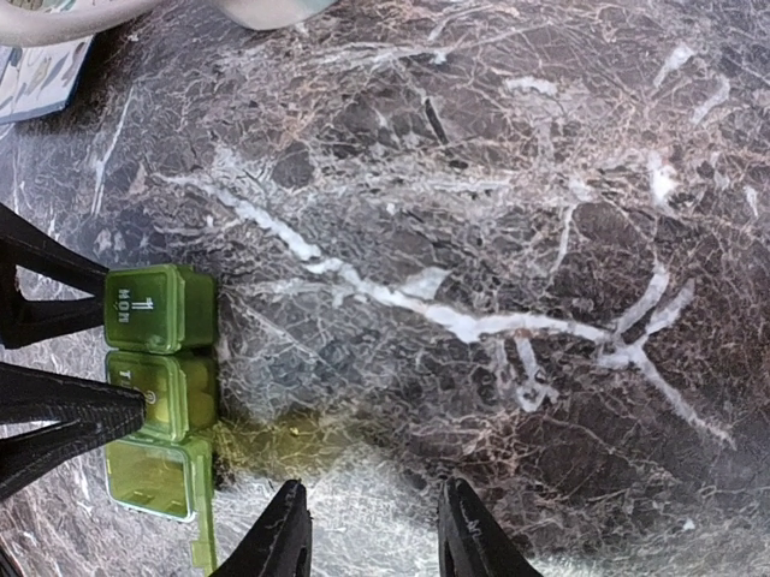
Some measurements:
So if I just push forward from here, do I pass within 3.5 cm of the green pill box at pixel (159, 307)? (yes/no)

No.

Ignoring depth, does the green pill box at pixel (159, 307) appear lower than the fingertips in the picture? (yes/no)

No.

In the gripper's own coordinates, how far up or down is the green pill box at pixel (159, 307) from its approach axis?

Go 3.1 cm up.

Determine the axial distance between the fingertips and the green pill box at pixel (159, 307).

About 4.3 cm, forward only.

